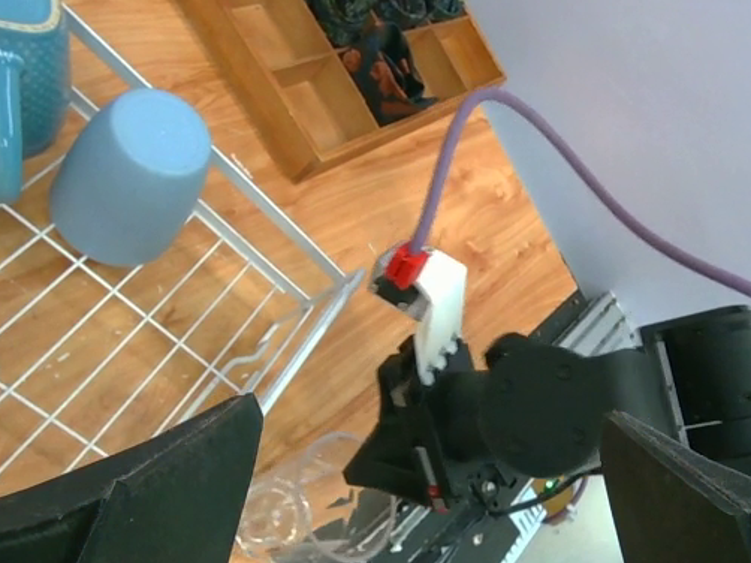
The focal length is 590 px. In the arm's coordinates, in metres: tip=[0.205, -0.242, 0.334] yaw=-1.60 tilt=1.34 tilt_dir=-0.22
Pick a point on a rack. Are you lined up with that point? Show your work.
Rack: at (77, 357)
Where the gripper would land, going straight down: (123, 510)
Error right in the picture ≈ -0.050 m
Error up in the picture ≈ 0.095 m
Picture right, in the arm's axes = (cos(yaw), sin(yaw)) = (cos(-1.60), sin(-1.60)) = (-0.029, -1.000)
Picture up, in the arm's axes = (-sin(yaw), cos(yaw)) = (1.000, -0.029)
Move = error right · picture right + error up · picture up = -0.050 · (-0.029, -1.000) + 0.095 · (1.000, -0.029) = (0.096, 0.047) m
Target = tip + move = (0.205, -0.242) + (0.096, 0.047) = (0.301, -0.195) m
Length of the move = √(0.096² + 0.047²) = 0.107 m
Lined up (within 0.02 m)? 0.107 ≥ 0.02, so no
